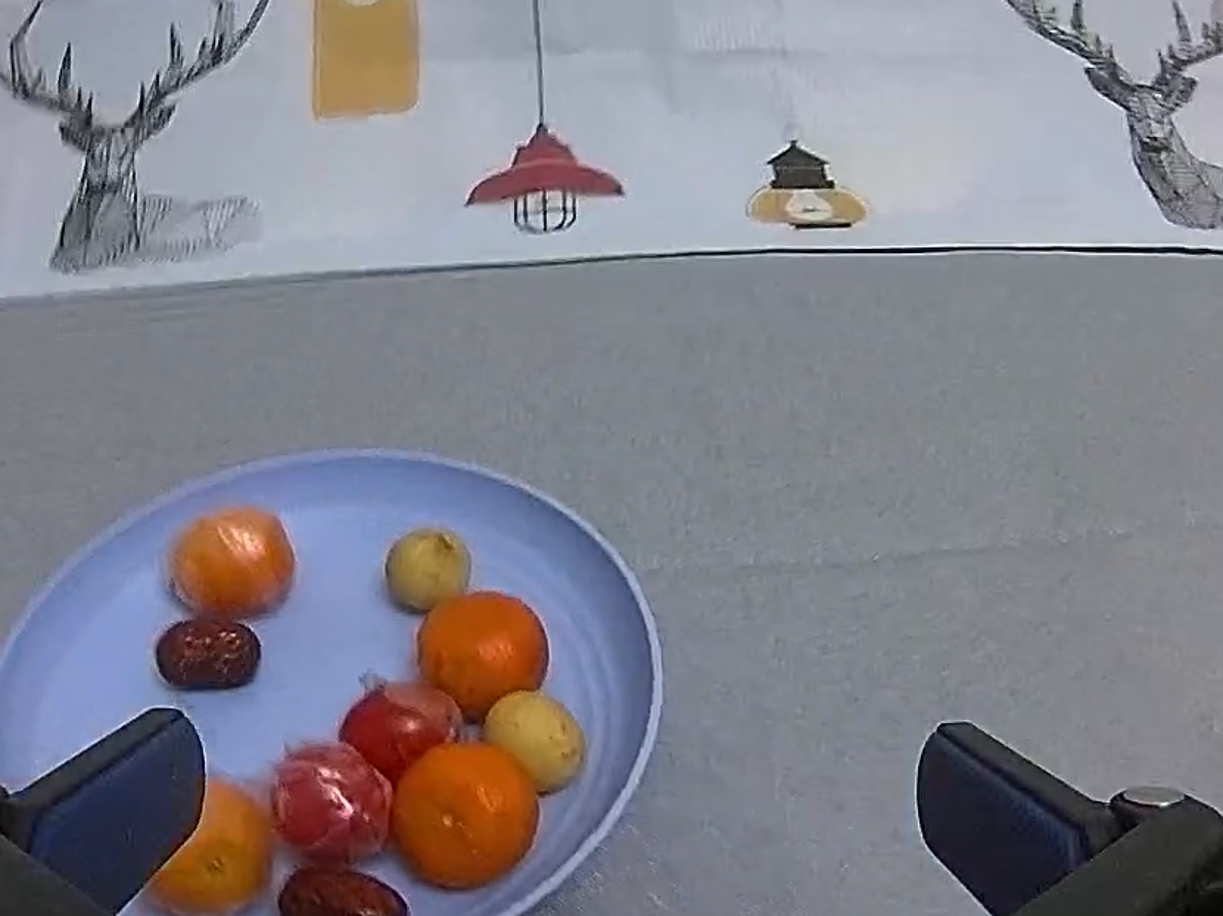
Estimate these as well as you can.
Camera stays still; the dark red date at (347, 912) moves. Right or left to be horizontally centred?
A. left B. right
B

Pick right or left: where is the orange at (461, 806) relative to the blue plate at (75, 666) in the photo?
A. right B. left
A

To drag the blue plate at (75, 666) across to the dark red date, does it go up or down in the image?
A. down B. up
A

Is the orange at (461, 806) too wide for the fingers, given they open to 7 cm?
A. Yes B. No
B

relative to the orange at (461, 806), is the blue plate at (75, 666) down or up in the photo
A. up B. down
A

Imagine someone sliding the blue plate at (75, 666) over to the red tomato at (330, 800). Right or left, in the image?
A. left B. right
B

